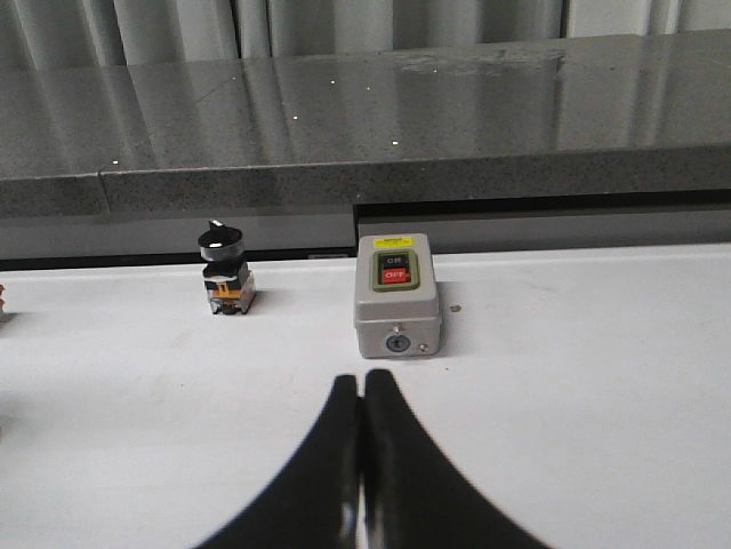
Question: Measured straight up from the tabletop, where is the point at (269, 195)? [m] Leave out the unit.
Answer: 0.069

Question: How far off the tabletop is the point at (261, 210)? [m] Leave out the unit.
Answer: 0.054

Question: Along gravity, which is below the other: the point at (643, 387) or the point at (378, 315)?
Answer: point at (643, 387)

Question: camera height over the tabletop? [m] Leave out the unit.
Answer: 0.252

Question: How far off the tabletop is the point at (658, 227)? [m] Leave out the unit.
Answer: 0.016

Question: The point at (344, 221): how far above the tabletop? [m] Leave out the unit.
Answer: 0.034

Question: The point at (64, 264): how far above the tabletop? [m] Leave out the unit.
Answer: 0.000

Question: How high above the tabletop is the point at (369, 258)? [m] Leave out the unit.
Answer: 0.051

